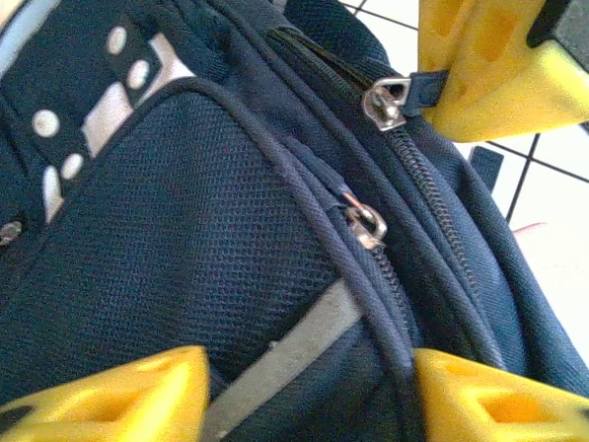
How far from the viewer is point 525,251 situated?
27.9 centimetres

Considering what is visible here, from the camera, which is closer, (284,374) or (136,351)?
(284,374)

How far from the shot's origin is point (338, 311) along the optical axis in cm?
8.8

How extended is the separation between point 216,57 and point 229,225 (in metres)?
0.08

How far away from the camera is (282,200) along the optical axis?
0.10 metres

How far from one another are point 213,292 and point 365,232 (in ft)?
0.14

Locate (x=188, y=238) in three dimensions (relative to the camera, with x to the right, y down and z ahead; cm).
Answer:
(-3.1, 0.5, 11.6)

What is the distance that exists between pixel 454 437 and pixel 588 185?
31.1 centimetres

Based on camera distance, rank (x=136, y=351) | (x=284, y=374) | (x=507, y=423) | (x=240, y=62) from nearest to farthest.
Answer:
(x=507, y=423)
(x=284, y=374)
(x=136, y=351)
(x=240, y=62)

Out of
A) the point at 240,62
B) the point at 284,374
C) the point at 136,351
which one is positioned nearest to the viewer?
the point at 284,374

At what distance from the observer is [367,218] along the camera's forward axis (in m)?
0.10

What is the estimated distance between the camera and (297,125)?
0.12 meters

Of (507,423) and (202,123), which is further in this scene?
(202,123)

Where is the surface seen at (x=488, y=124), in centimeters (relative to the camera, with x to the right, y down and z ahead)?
(5.2, -2.6, 10.4)

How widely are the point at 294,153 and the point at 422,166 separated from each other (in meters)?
0.04

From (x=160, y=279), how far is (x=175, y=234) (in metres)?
0.01

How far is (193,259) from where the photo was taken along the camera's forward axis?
0.11 m

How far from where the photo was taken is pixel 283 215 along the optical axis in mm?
100

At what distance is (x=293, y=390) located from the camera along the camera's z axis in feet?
0.29

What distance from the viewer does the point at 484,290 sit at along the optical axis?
104 millimetres

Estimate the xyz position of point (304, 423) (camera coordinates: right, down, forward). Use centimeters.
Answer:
(0.2, 4.8, 9.1)

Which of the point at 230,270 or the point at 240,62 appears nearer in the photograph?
the point at 230,270

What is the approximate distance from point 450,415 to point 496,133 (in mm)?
75
